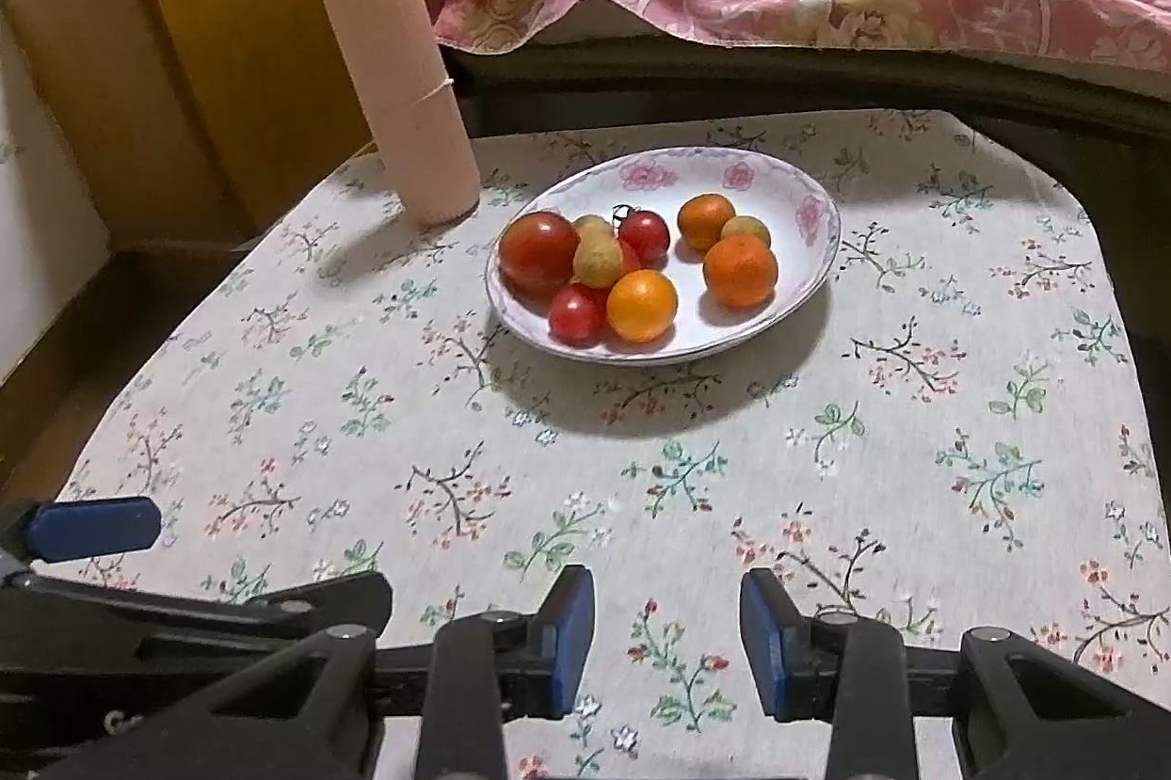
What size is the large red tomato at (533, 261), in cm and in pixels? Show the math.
Actual size ≈ 4.4 cm
Edges: (526, 295), (544, 211)
Apparent size = √((544 - 526)² + (295 - 211)²) = 86 px
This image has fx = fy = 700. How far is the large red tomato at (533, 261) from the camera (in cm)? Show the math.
Depth = focal length · actual size / apparent size = 700 · 4.4 / 86 = 35.8 cm
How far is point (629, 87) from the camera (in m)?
0.435
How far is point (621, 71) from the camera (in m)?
0.446
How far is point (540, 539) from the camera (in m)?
0.282
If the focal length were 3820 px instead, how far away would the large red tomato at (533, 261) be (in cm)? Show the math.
Depth = focal length · actual size / apparent size = 3820 · 4.4 / 86 = 195.4 cm
